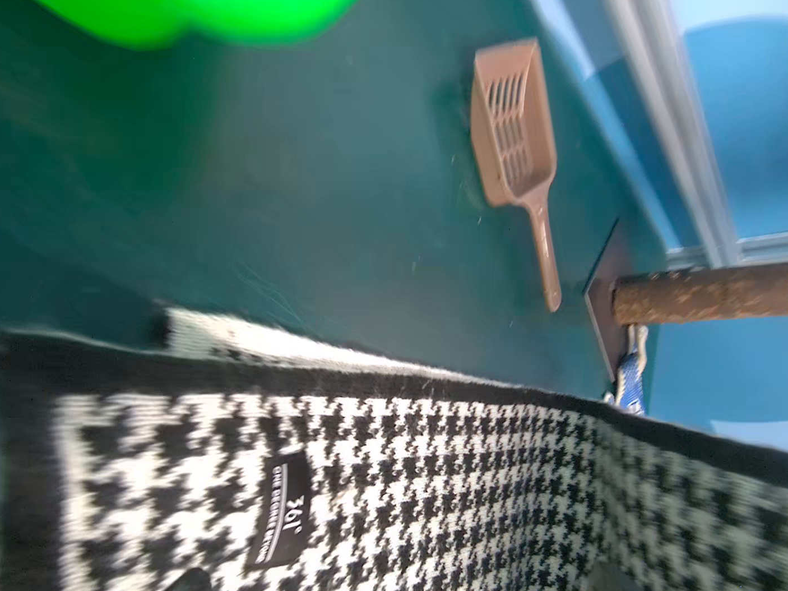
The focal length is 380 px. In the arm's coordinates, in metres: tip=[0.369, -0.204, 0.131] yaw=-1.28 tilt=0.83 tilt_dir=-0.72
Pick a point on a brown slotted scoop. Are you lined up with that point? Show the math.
Brown slotted scoop: pixel (511, 115)
Where the gripper would land if it went straight down: (243, 449)
Gap right in the image ≈ 0.203 m
Gap up in the image ≈ 0.201 m
Image right, in the arm's axes = (cos(yaw), sin(yaw)) = (cos(-1.28), sin(-1.28)) = (0.287, -0.958)
Image up, in the arm's axes = (-sin(yaw), cos(yaw)) = (0.958, 0.287)
Move = gap right × image right + gap up × image up = 0.203 × (0.287, -0.958) + 0.201 × (0.958, 0.287) = (0.251, -0.137) m
Goal = tip + move = (0.369, -0.204) + (0.251, -0.137) = (0.620, -0.341) m
Distance to move = √(0.251² + (-0.137)²) = 0.286 m
Lined up (within 0.02 m)? 0.286 ≥ 0.02, so no
